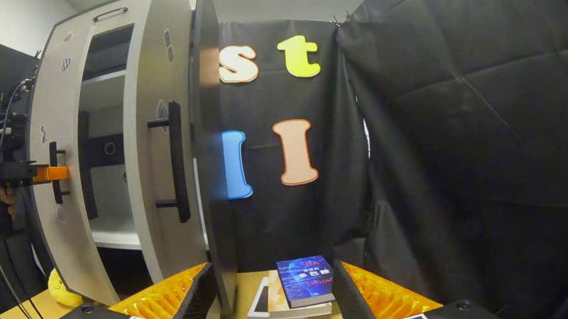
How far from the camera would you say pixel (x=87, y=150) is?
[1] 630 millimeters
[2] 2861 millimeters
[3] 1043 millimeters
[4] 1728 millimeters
1
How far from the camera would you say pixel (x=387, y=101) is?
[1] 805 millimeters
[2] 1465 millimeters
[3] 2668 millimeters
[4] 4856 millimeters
1
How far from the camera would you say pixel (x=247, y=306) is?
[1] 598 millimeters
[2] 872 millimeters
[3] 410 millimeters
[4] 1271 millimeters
1
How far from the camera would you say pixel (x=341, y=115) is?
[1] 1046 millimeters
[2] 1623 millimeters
1
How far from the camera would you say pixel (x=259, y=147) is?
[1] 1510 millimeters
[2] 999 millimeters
2
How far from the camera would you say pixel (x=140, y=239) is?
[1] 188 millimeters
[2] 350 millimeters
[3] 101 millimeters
1
